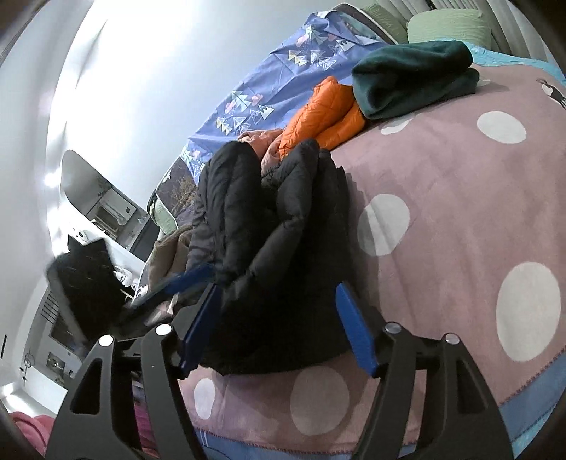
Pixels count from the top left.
**How far back from the lens is the surface at column 404, row 288? No need to be exact.**
It's roughly 0.16 m from the lens.

**What's the z-distance of the surface at column 441, row 322 from the camera? No need to be exact.**
About 0.12 m from the camera.

**quick q: the surface at column 107, row 259 farther from cam than the surface at column 382, row 349?**
Yes

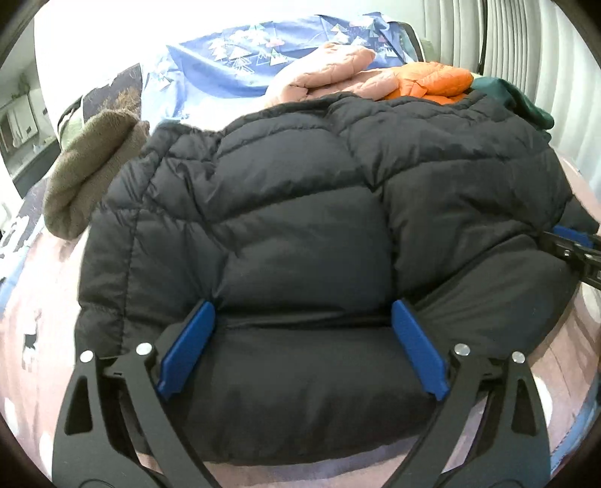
**How far back from the lens is the surface at column 331, row 437? No need to be exact.**
It's roughly 0.07 m from the lens.

**What's the z-distance of the surface at column 360, row 252 from the camera? No need to be exact.**
About 0.11 m from the camera.

**quick q: the surface at column 134, row 85 farther from cam than the surface at column 442, row 249?**
Yes

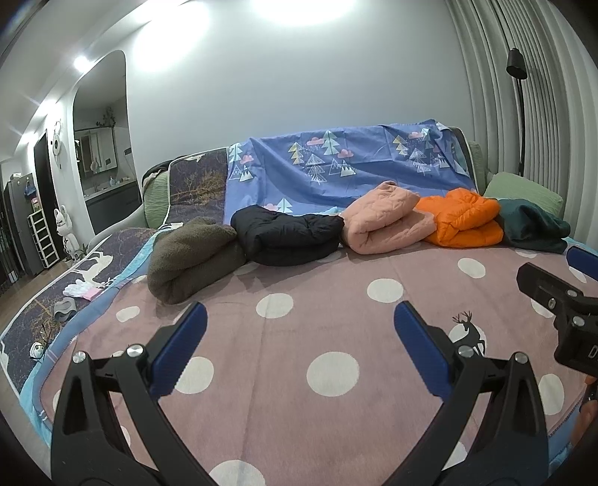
**How far back from the lens is the surface at column 369, row 306? No need to be exact.**
It's roughly 0.36 m from the lens.

**What's the z-distance of the surface at column 262, row 350 from the camera? No need to be exact.**
About 0.31 m from the camera.

**quick q: the surface at column 173, row 97 farther from cam than the surface at column 307, row 414?**
Yes

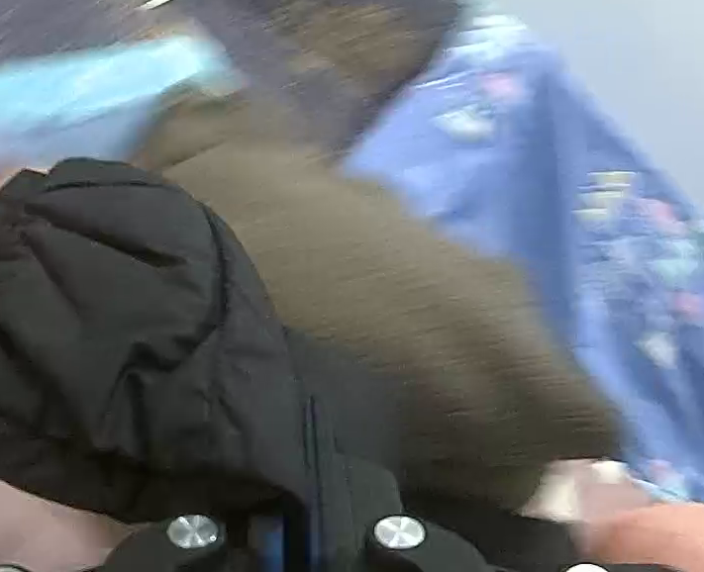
**How far back from the lens is the surface at column 356, row 288? No need to be exact.**
It's roughly 0.28 m from the lens.

**What's the z-distance of the surface at column 406, row 114 from the camera? No need to be exact.**
About 1.02 m from the camera.

**quick q: the surface at column 241, row 151 farther from cam than the surface at column 601, row 83?**
No

